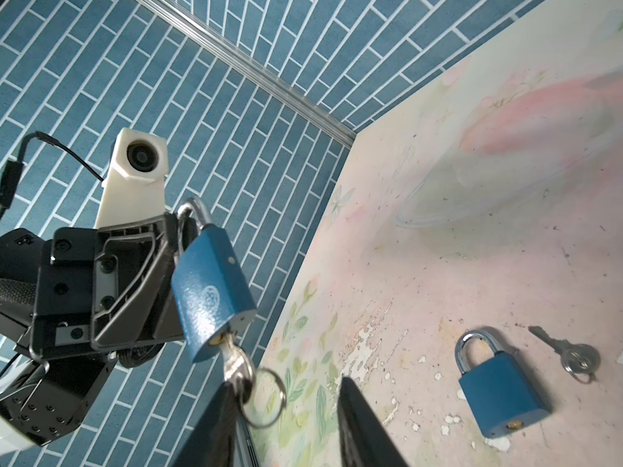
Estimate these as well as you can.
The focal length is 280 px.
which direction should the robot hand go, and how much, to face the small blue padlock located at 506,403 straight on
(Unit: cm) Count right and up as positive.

(+15.7, -10.1)

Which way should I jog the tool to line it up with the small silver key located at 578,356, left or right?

right

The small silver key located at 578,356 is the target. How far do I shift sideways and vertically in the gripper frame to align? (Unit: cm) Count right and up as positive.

(+19.6, -6.4)

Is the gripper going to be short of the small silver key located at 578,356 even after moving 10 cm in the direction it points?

no

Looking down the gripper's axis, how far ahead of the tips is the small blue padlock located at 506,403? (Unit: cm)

6.2

